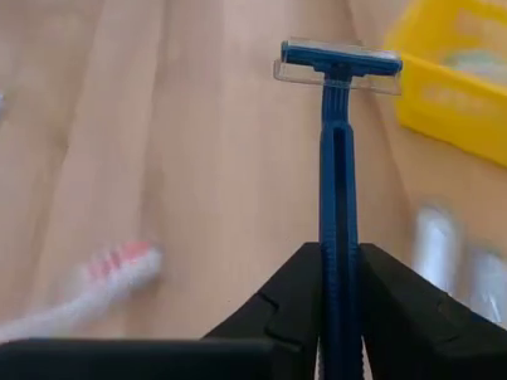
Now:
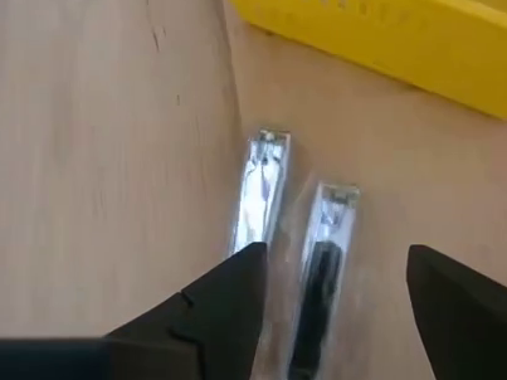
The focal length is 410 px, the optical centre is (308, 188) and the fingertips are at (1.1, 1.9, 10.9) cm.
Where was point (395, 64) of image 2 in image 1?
out of view
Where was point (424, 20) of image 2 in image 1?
out of view
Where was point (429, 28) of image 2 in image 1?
out of view
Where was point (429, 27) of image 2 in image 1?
out of view
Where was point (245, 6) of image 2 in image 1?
[404, 112]
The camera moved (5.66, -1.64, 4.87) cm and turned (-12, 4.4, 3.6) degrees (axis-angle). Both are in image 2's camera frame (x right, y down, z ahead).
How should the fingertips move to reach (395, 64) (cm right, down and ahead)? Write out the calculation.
In image 1: out of view, so can't triangulate
Estimated depth ≈ 15.8 cm
Right of the camera = (x - centre x) × depth / focal length = (395 - 308) × 15.8 / 410 = 3.4 cm
Down from the camera = (y - centre y) × depth / focal length = (64 - 188) × 15.8 / 410 = -4.8 cm
From the fingertips = (right, down, depth) - fingertips = (3.4, -4.8, 15.8) - (1.1, 1.9, 10.9) = (2.3, -6.7, 4.9) cm
Would closing now pinch that exact spot? no
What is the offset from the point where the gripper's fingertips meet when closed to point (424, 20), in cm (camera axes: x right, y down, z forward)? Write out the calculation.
In image 1: out of view, so can't triangulate
Estimated depth ≈ 12.7 cm
Right of the camera = (x - centre x) × depth / focal length = (424 - 308) × 12.7 / 410 = 3.6 cm
Down from the camera = (y - centre y) × depth / focal length = (20 - 188) × 12.7 / 410 = -5.2 cm
From the fingertips = (right, down, depth) - fingertips = (3.6, -5.2, 12.7) - (1.1, 1.9, 10.9) = (2.5, -7.1, 1.8) cm
Would closing now pinch that exact spot? no
